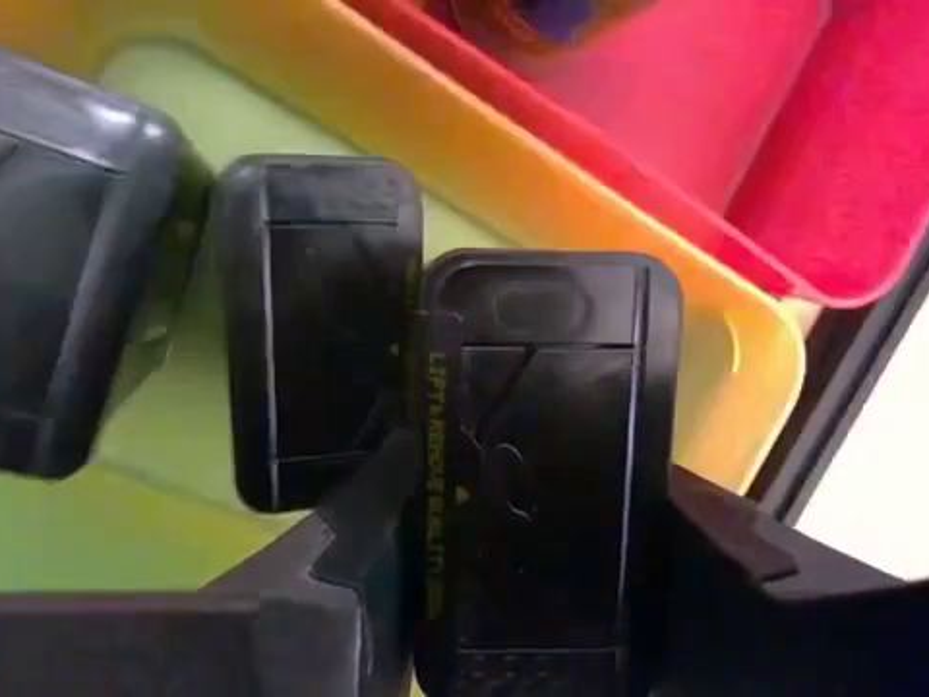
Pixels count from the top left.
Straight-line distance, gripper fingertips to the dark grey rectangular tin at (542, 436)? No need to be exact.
Around 3 cm, I'd say.
